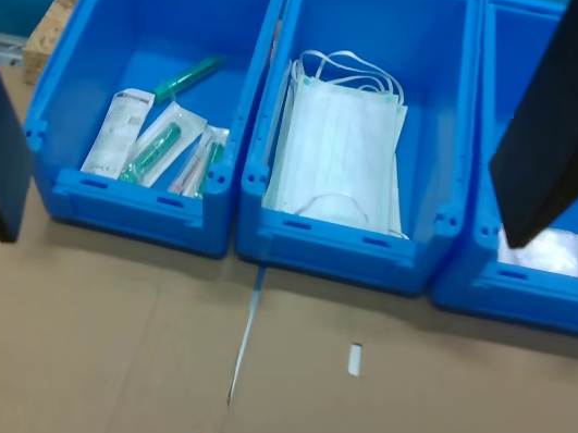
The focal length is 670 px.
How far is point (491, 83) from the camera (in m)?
0.503
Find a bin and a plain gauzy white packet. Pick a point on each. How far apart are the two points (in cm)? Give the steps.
Bin: at (415, 28), depth ≈ 58.9 cm
Plain gauzy white packet: at (130, 107), depth ≈ 59.7 cm
Gap across the image ≈ 25.8 cm
Depth gap = 59.7 - 58.9 = 0.8 cm
Straight-line distance = sqrt(gap across the image^2 + depth gap^2) = sqrt(25.8^2 + 0.8^2) = 25.8 cm
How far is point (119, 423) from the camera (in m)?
0.448
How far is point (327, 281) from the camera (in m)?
0.538
